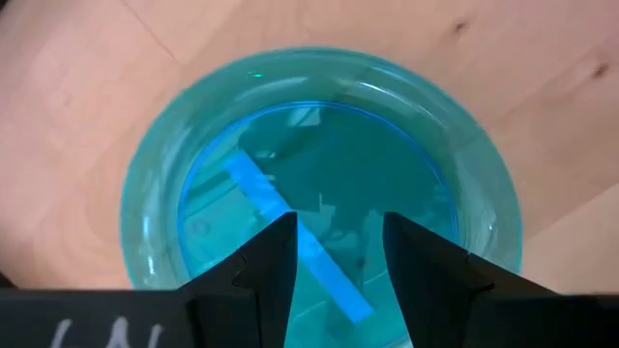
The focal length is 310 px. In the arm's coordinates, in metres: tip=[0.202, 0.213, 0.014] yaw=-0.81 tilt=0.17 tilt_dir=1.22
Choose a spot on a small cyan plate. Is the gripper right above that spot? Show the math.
Small cyan plate: at (319, 164)
Going straight down, the gripper lands at: (340, 212)
Offset right in the picture: about -0.009 m
Offset up in the picture: about 0.021 m
Picture right, in the arm's axes = (cos(yaw), sin(yaw)) = (cos(-0.81), sin(-0.81)) = (0.689, -0.724)
Picture up, in the arm's axes = (-sin(yaw), cos(yaw)) = (0.724, 0.689)
Move = offset right * picture right + offset up * picture up = -0.009 * (0.689, -0.724) + 0.021 * (0.724, 0.689) = (0.009, 0.021) m
Goal = tip + move = (0.202, 0.213) + (0.009, 0.021) = (0.211, 0.234) m
Length of the move = sqrt(0.009^2 + 0.021^2) = 0.023 m
Lined up (within 0.02 m)? 0.023 >= 0.02, so no
